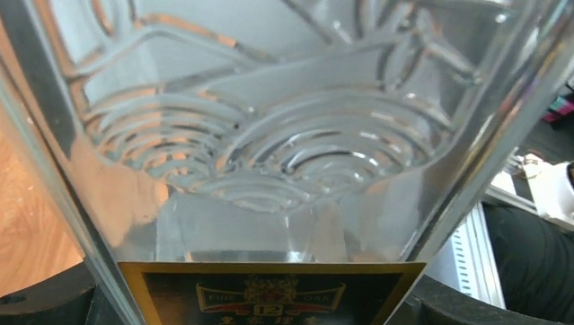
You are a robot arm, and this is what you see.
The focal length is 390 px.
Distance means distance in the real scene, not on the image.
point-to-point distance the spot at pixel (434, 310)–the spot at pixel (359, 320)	0.6 inches
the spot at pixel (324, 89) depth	2.0 inches
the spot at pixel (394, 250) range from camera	2.6 inches
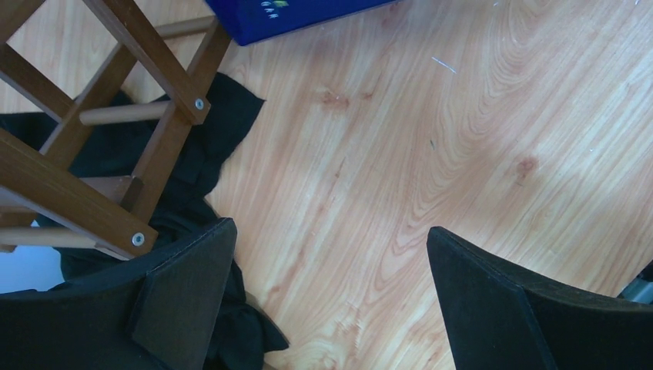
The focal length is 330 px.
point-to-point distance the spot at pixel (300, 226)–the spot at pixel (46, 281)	14.5 inches
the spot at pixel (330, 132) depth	12.0 inches
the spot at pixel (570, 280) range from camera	10.8 inches
